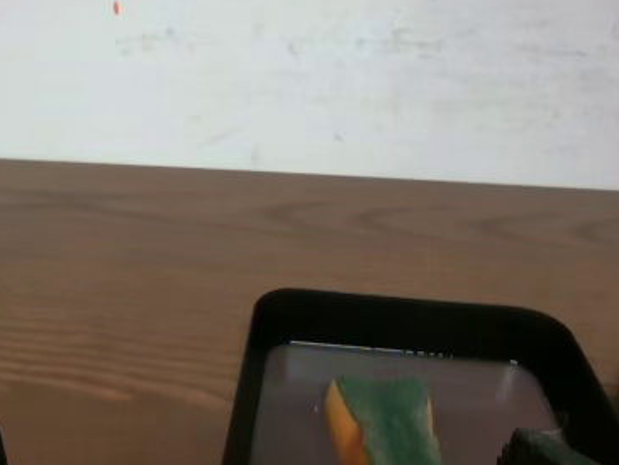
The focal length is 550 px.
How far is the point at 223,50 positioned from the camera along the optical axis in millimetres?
547

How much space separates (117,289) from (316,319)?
0.521ft

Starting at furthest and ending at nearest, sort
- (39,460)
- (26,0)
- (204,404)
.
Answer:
(26,0), (204,404), (39,460)

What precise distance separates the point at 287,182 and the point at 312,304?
26.2cm

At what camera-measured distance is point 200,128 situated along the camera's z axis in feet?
1.931

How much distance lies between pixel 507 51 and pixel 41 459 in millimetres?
520

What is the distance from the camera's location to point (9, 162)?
606 mm

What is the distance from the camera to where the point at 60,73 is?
0.561 metres

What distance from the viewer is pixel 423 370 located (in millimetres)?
350

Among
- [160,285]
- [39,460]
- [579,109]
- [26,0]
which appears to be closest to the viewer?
[39,460]

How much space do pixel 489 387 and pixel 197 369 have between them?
0.180 metres

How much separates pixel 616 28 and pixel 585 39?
0.087ft

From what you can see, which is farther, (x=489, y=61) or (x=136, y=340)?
(x=489, y=61)

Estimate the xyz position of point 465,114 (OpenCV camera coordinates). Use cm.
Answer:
(15.6, -11.9, 58.2)

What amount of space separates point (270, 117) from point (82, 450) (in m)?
0.393

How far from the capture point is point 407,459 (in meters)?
0.254

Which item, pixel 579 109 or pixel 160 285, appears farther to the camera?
pixel 579 109

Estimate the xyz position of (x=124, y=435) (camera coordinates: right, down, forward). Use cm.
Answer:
(-10.2, 11.2, 29.0)

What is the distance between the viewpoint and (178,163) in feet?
2.000

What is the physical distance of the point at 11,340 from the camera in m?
0.348

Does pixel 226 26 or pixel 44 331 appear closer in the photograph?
pixel 44 331

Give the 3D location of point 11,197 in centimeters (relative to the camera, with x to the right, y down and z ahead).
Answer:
(-30.2, -3.5, 53.1)

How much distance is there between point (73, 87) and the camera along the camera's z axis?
0.568 meters
